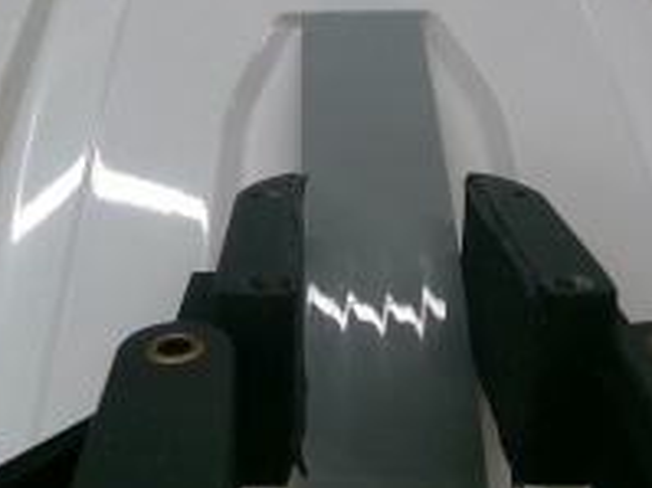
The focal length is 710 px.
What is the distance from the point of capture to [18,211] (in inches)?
5.54

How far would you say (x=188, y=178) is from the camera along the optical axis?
5.84 inches

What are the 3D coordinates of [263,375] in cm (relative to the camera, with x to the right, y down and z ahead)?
(-0.7, 1.4, 7.8)

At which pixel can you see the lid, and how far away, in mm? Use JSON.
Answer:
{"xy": [126, 129], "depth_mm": 160}

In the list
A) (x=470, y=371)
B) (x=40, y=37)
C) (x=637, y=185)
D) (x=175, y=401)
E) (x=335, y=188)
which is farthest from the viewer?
(x=40, y=37)

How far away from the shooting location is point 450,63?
0.562ft

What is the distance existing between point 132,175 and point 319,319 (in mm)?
69

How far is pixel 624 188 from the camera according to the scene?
149 mm

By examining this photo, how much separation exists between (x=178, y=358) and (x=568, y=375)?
0.133ft

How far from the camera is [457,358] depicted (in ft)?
0.315

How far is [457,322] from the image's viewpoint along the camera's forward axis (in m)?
0.099

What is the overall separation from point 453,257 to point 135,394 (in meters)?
0.058

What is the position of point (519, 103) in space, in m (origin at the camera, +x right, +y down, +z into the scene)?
(0.045, -0.033, 0.165)

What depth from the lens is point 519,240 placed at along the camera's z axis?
8.4 centimetres

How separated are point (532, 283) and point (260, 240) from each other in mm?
31

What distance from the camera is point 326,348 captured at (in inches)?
3.80

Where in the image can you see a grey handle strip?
[365,109]

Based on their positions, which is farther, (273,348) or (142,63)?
(142,63)

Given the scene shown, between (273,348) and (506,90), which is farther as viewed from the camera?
(506,90)
